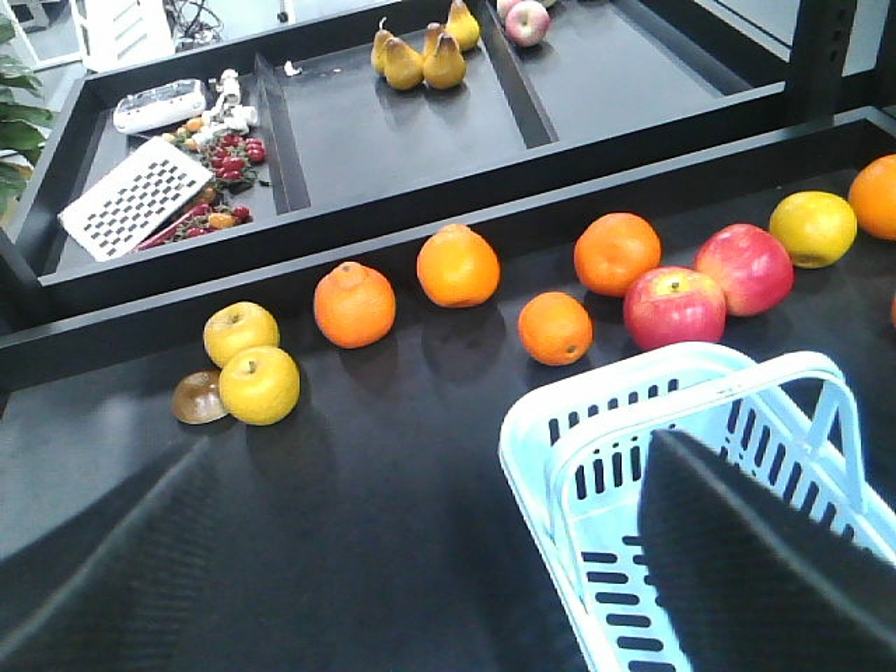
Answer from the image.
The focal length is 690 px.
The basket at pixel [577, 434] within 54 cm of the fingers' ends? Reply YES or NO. YES
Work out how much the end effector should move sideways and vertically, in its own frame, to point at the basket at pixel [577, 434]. right by 7.9 cm and down by 12.4 cm
